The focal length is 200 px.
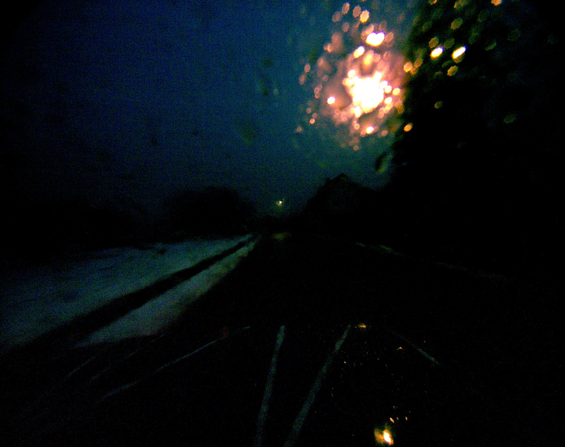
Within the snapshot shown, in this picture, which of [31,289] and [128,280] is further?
[31,289]

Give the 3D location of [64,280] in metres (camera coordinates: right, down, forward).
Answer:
(-8.22, 2.06, 7.44)

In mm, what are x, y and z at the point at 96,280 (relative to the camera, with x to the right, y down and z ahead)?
(-6253, 1834, 6623)

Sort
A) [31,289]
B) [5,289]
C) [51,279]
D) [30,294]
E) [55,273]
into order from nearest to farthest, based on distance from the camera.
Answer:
[30,294], [31,289], [5,289], [51,279], [55,273]

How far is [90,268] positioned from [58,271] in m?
1.76

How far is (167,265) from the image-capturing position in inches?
311

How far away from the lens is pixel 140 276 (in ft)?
19.6

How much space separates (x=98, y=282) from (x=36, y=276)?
731 centimetres

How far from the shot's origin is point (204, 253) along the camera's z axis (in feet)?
33.9

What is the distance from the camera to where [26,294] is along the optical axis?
585 cm

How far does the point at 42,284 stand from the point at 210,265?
5.84 metres

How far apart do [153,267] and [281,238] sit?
55.2 ft

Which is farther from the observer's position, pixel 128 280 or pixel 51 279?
pixel 51 279

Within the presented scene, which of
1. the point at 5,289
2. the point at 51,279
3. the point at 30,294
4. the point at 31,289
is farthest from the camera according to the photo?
the point at 51,279

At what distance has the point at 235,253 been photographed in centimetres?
1138

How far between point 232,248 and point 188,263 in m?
5.39

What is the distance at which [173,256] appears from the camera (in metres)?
10.7

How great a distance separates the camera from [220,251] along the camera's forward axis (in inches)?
446

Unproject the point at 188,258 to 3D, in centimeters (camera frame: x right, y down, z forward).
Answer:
(-443, 150, 923)

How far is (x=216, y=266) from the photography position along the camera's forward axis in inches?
304

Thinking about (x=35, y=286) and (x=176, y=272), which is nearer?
(x=176, y=272)

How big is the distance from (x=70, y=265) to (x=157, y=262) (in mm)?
9575

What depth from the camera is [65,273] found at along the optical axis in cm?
928
